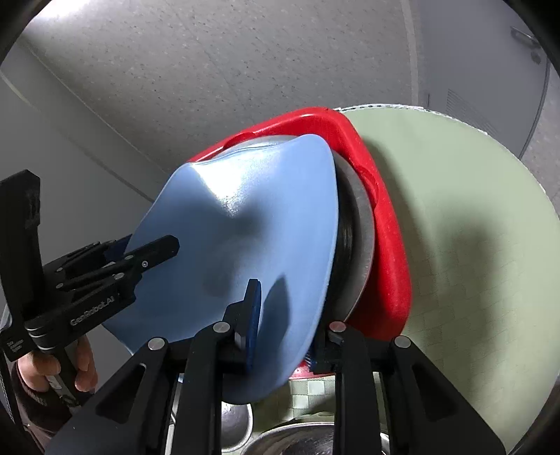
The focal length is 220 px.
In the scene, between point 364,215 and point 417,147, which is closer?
point 364,215

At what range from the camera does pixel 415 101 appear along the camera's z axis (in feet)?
3.62

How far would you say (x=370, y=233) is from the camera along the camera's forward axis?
11.5 cm

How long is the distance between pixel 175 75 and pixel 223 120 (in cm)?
46.7

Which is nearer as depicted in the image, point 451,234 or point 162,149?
point 451,234

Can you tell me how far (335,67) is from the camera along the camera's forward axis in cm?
104.0

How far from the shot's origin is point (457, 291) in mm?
126

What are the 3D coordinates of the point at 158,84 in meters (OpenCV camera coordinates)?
(-0.674, -0.875, 0.897)

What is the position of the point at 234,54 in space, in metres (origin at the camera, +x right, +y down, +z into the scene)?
(-0.223, -1.005, 0.879)

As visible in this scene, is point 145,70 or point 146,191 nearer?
point 145,70

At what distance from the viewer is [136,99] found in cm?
92.1

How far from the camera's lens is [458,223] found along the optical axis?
141 mm

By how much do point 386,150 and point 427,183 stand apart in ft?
0.19

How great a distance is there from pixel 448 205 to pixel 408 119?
117 mm

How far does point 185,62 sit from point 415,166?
1278 millimetres

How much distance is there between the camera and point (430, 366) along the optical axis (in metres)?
0.05

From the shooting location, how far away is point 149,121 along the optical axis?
3.615 feet
